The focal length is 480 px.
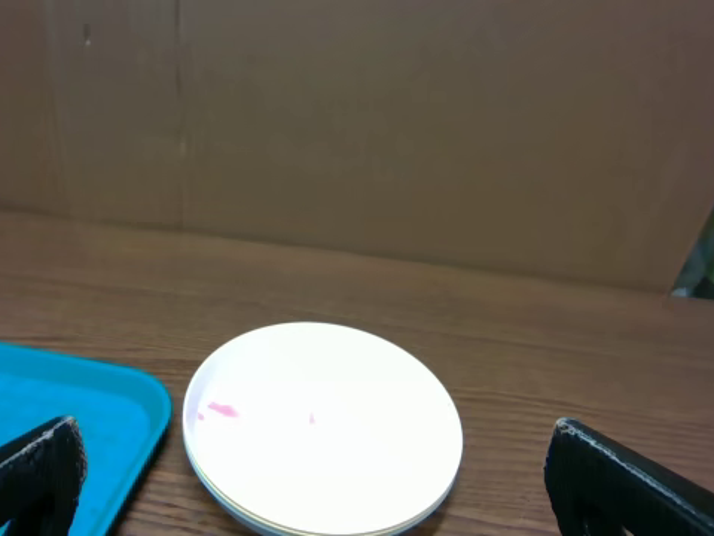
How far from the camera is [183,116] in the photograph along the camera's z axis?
551mm

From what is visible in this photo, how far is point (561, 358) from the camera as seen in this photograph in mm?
486

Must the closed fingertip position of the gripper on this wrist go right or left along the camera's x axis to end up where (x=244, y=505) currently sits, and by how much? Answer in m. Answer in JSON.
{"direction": "left", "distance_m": 0.051}

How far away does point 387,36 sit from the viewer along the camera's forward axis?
512mm

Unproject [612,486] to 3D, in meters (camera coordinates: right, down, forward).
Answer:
(0.039, 0.034, 0.078)

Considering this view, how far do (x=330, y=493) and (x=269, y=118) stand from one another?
417mm

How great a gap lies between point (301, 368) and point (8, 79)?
19.60 inches

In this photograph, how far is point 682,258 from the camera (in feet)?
2.08

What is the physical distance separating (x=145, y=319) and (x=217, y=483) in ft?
0.73

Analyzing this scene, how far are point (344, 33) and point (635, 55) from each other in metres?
0.30

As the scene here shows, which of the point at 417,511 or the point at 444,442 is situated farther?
the point at 444,442

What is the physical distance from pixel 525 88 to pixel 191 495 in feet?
1.65

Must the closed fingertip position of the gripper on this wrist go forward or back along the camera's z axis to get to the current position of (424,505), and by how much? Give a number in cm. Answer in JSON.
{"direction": "forward", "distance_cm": 17.7}

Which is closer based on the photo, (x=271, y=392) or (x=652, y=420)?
(x=271, y=392)

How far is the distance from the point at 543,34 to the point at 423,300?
303 millimetres

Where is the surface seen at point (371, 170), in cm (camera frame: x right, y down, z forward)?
(1.5, -11.7, 58.2)

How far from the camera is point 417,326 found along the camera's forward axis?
497mm

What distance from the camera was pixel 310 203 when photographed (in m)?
0.60

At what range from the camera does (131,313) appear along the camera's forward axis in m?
0.44

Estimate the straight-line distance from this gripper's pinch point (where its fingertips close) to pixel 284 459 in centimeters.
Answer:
22.4

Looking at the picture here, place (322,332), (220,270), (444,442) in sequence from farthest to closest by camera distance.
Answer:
(220,270) → (322,332) → (444,442)

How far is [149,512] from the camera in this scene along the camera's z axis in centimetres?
26.4

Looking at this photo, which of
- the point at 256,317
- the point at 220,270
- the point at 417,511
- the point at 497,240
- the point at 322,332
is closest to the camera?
the point at 417,511

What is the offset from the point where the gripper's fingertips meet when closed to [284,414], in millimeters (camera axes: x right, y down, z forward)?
(-42, 68, 239)

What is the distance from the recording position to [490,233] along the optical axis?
61.9 centimetres

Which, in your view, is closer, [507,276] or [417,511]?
[417,511]

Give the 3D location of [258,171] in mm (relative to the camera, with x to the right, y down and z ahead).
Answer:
(-122, -117, 583)
